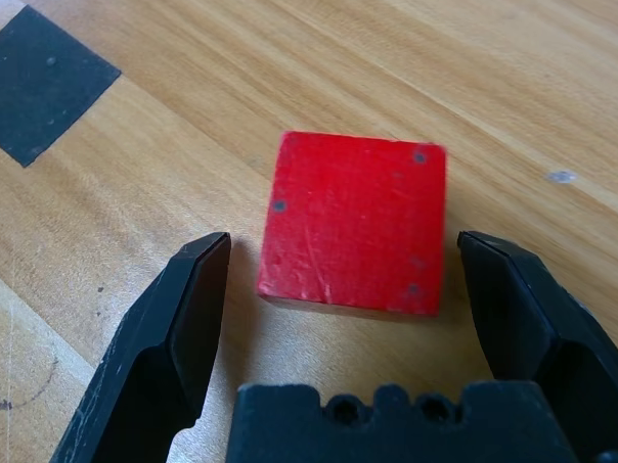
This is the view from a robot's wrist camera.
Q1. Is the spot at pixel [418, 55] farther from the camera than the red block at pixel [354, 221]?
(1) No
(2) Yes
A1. 2

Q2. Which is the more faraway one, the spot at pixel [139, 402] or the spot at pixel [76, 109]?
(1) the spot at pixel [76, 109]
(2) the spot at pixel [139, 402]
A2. 1

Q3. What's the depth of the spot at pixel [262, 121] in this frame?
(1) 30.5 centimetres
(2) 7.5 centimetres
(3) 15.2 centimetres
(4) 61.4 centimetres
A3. 3

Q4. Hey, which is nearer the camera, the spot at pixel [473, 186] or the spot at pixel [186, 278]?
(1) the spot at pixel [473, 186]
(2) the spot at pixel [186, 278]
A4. 2

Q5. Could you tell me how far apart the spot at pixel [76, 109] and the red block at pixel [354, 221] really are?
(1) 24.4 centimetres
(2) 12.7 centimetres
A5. 2

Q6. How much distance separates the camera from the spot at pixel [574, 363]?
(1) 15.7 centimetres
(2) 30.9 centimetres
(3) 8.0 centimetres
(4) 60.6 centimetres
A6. 3

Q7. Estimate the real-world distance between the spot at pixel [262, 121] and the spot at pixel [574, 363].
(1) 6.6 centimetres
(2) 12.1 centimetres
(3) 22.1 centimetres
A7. 2

